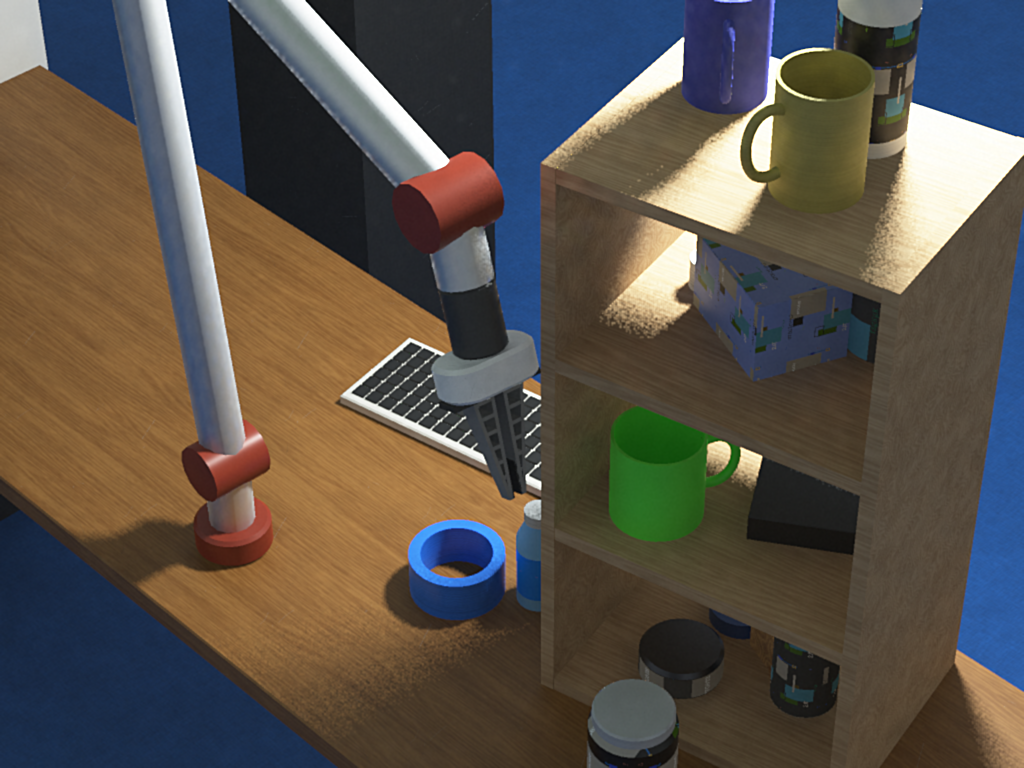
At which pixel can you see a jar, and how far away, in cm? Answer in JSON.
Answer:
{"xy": [633, 727], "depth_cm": 223.5}

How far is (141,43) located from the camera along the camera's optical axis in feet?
7.448

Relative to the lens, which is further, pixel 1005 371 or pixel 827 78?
pixel 1005 371

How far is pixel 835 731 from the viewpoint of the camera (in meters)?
2.261

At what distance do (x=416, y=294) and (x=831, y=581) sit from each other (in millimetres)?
1597

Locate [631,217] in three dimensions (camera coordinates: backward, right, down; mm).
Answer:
(-2231, 108, -151)

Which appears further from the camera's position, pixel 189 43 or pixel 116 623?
pixel 189 43

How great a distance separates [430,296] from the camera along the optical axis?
3800 millimetres

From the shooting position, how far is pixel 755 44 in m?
2.093

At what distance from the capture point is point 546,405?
88.15 inches

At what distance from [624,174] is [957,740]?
71.7 centimetres

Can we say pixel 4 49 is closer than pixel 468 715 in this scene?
No

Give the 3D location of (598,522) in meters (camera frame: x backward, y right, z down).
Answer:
(-2.334, 0.082, 0.131)

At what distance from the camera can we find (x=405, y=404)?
2791 mm

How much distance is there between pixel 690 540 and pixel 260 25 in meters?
0.632

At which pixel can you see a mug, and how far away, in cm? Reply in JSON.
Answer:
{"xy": [666, 485], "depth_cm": 226.8}

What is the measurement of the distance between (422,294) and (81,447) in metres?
1.099

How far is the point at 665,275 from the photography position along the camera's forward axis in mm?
2293

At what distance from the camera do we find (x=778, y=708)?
7.940 feet
